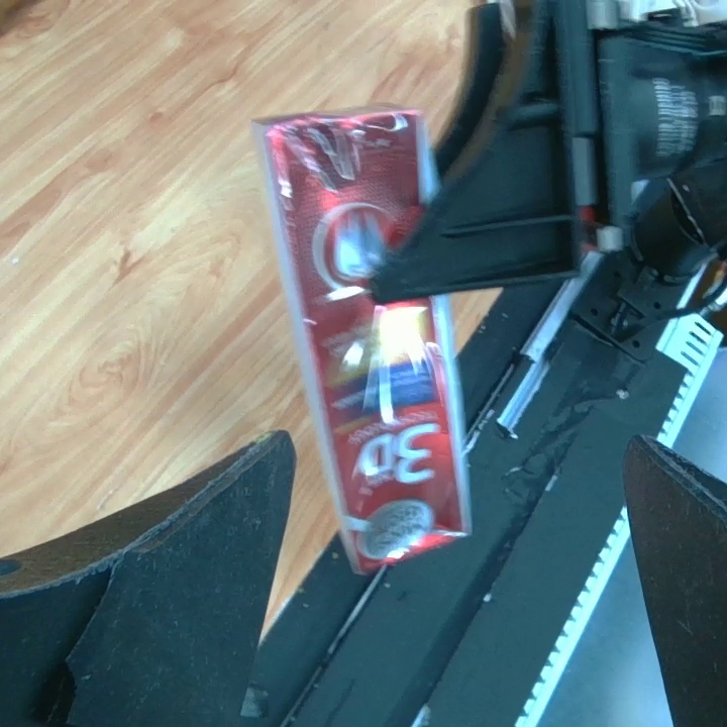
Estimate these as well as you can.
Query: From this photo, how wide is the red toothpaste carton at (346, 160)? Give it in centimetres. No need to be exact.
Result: Close to 6 cm.
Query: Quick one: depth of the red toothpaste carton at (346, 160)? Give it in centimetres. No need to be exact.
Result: About 24 cm from the camera.
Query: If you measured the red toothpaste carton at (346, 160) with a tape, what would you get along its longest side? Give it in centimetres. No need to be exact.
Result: Approximately 19 cm.
